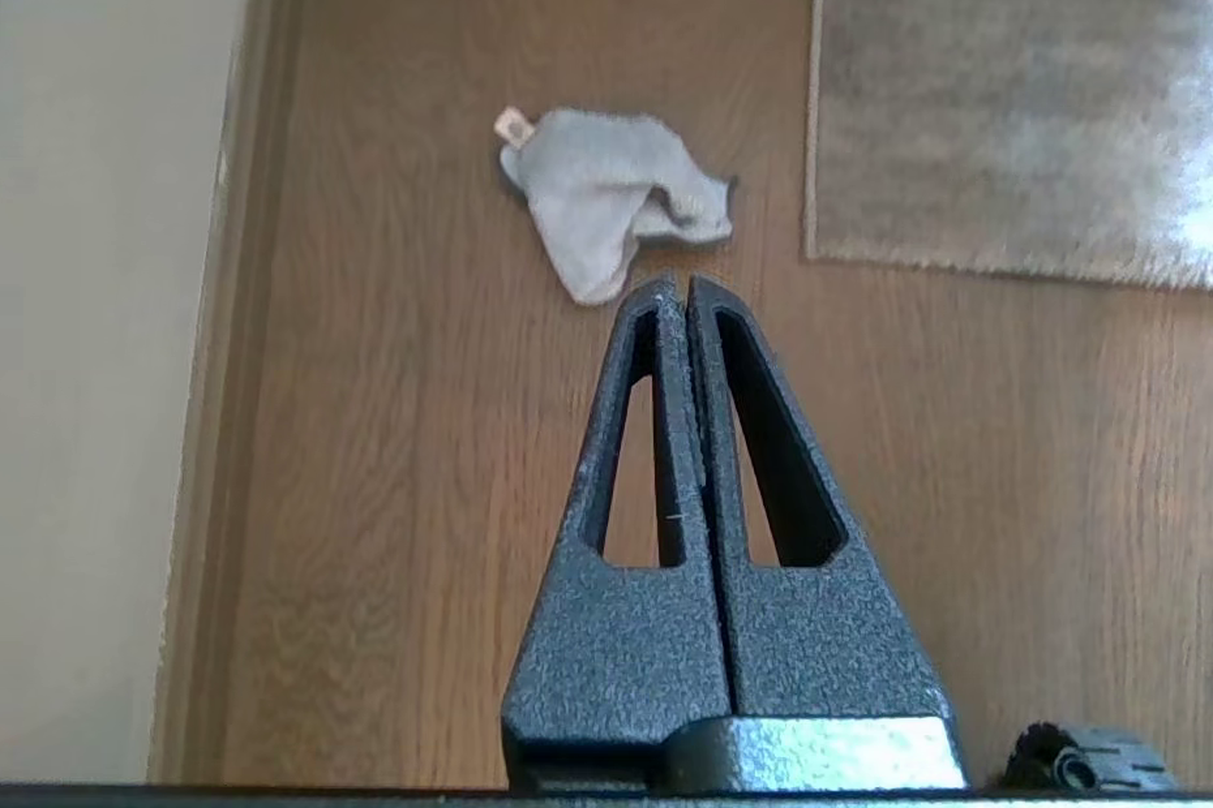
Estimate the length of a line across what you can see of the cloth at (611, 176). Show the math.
True span ~ 12.0 cm
Opposite edges: (533, 218), (681, 140)
Span in pixels = sqrt((681 - 533)**2 + (218 - 140)**2) = 167 px
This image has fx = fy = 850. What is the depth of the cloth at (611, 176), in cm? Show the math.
Distance from the camera = focal length * true span / span in pixels = 850 * 12.0 / 167 = 61.1 cm
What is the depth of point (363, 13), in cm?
65.9
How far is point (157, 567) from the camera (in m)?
0.539
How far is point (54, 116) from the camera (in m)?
0.395
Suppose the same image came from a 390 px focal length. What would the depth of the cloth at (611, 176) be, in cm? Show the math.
Distance from the camera = focal length * true span / span in pixels = 390 * 12.0 / 167 = 28.0 cm
